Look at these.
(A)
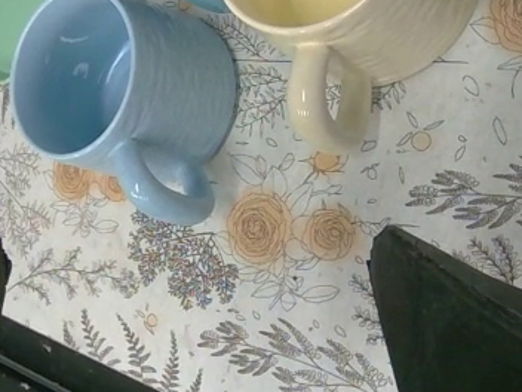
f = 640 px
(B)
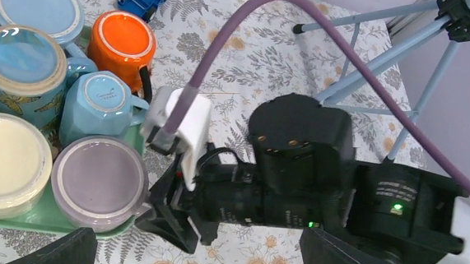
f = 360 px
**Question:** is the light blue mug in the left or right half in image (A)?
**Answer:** left

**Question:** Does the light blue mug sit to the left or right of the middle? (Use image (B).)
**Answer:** left

